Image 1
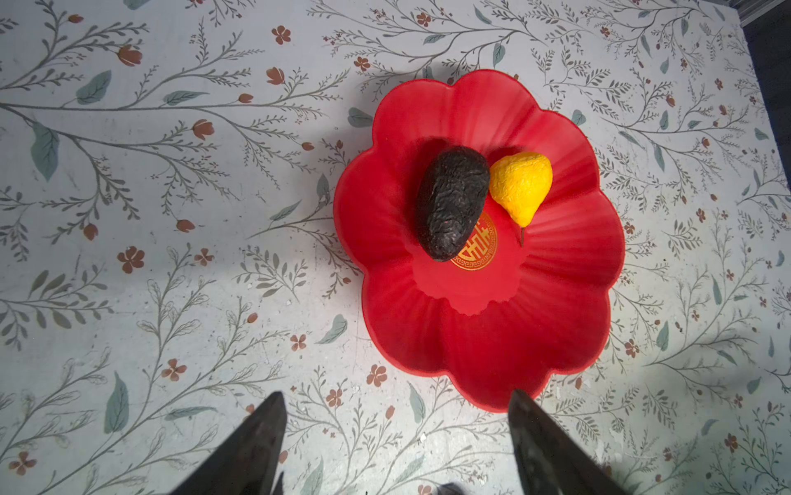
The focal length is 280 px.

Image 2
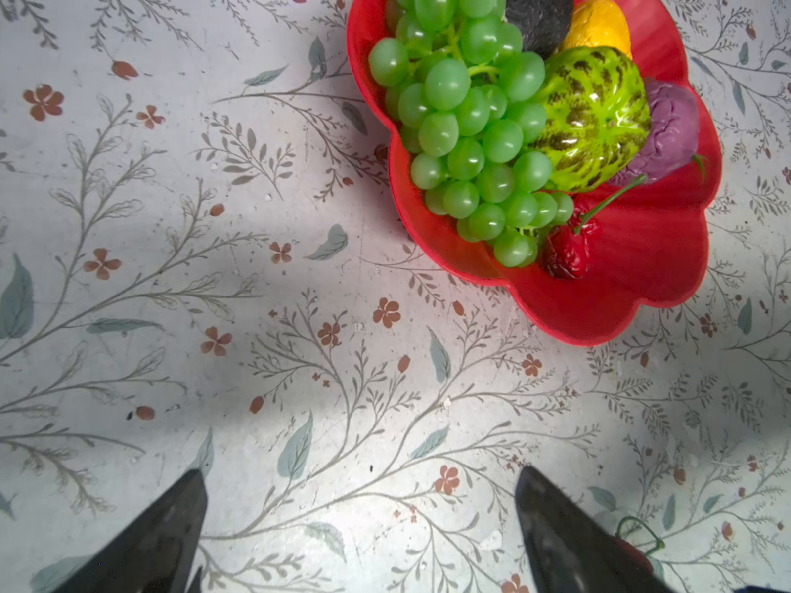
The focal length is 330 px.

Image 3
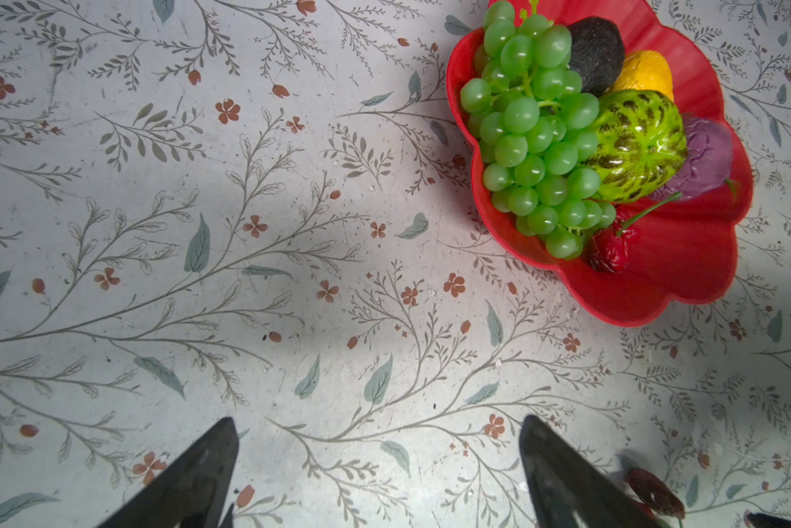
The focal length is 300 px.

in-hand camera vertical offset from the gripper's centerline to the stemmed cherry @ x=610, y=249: 2 mm up.
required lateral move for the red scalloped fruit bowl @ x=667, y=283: Right.
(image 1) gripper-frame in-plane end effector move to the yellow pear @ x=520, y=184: 108 mm right; 27 mm up.
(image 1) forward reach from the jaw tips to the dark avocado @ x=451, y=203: 141 mm.
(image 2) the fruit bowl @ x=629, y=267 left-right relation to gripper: Right.
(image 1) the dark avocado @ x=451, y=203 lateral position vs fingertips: 45 mm right.
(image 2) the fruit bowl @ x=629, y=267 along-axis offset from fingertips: 139 mm.
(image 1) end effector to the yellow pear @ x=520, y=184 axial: 170 mm.
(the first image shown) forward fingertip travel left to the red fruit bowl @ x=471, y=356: 102 mm.
